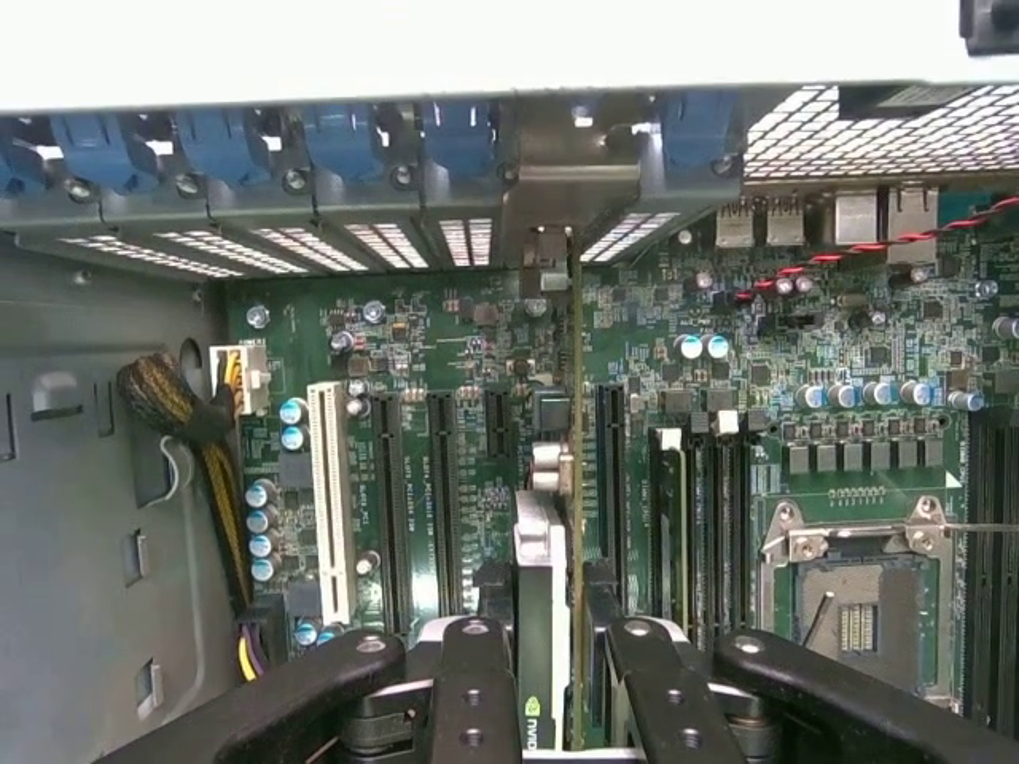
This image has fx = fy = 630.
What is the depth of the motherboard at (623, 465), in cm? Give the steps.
Physical size ≈ 28.0 cm
Edge pixels: (244, 465), (987, 465)
Apparent size = 987 - 244 = 743 px
Depth = focal length × physical size / apparent size = 630 × 28.0 / 743 = 23.7 cm
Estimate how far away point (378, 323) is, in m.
0.228
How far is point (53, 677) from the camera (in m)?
0.140
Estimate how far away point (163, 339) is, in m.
0.192
